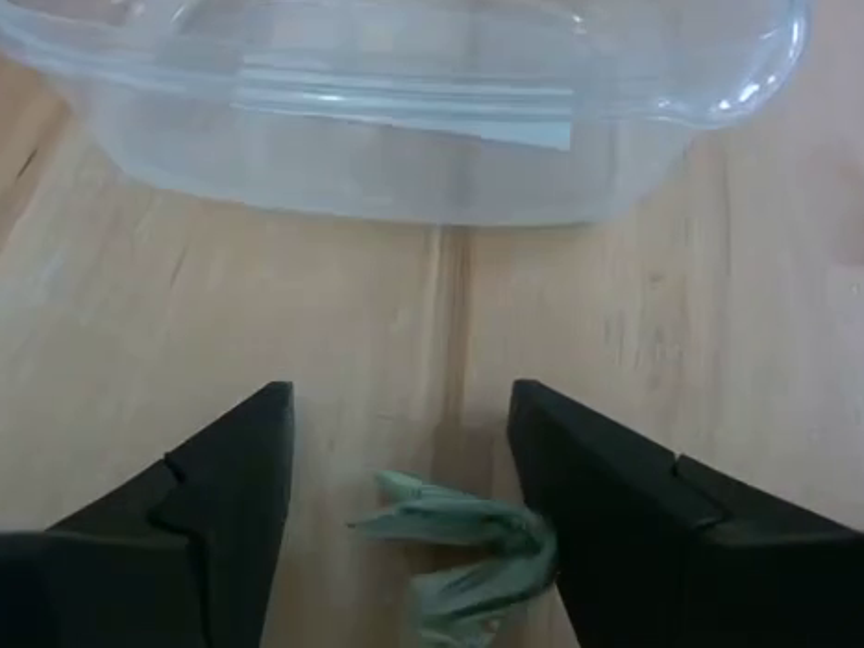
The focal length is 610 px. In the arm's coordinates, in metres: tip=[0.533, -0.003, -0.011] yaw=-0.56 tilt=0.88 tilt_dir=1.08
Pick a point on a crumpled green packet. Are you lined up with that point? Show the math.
Crumpled green packet: pixel (517, 573)
Spot straight below the gripper: (414, 420)
Error right in the image ≈ 0.016 m
Error up in the image ≈ -0.027 m
Image right, in the arm's axes = (cos(yaw), sin(yaw)) = (cos(-0.56), sin(-0.56)) = (0.847, -0.531)
Image up, in the arm's axes = (-sin(yaw), cos(yaw)) = (0.531, 0.847)
Move = error right × image right + error up × image up = 0.016 × (0.847, -0.531) + (-0.027) × (0.531, 0.847) = (-0.001, -0.031) m
Target = tip + move = (0.533, -0.003) + (-0.001, -0.031) = (0.532, -0.034) m
Distance to move = √((-0.001)² + (-0.031)²) = 0.031 m
Lined up (within 0.02 m)? 0.031 ≥ 0.02, so no
